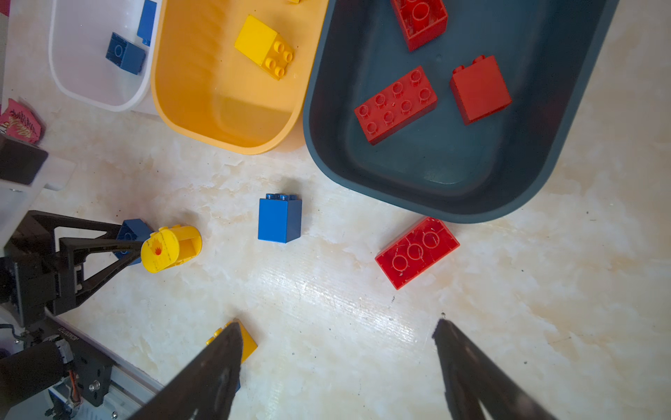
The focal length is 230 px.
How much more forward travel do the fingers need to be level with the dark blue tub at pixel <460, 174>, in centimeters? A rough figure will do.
13
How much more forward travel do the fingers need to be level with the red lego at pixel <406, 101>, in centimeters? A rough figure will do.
15
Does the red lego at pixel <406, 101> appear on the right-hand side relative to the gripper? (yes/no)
yes
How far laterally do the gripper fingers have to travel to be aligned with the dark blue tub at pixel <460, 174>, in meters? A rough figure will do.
0.11 to the right
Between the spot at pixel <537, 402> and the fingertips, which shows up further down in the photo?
the spot at pixel <537, 402>
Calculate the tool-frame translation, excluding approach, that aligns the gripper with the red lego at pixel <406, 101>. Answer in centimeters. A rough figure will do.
6 to the right, 7 up
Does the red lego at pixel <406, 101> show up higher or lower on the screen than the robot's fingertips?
higher
